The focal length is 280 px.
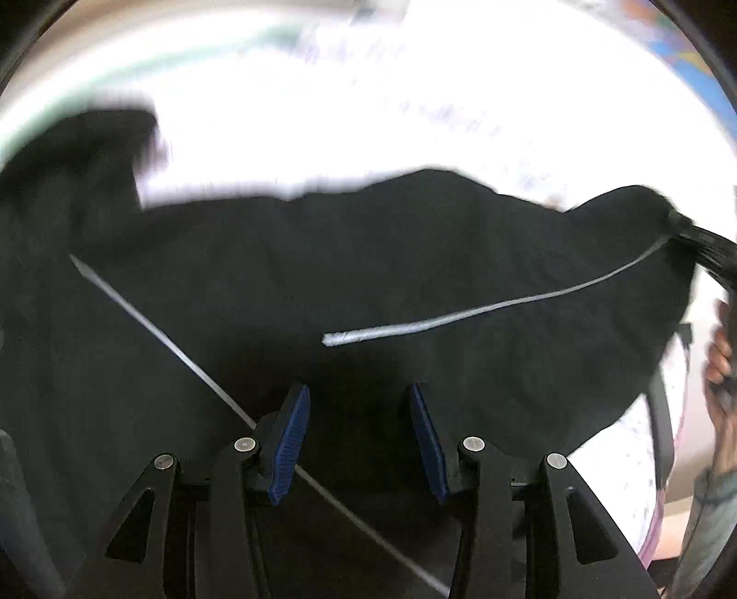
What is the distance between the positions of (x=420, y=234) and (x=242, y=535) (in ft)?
0.541

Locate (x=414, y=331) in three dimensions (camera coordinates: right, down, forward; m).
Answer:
(0.024, 0.008, 0.137)

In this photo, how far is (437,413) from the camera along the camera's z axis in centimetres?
8.9

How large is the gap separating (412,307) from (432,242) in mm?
47

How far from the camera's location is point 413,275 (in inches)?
5.96

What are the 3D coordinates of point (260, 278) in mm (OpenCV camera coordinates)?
(-50, -18, 133)

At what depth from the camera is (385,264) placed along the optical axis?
5.96 inches

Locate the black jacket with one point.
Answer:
(368, 276)

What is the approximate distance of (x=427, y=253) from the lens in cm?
16.0

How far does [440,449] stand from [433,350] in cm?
6.7

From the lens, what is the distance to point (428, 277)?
153mm

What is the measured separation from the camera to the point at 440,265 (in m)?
0.158

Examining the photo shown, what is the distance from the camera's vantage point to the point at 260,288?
0.430 ft

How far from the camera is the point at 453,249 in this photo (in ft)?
0.542
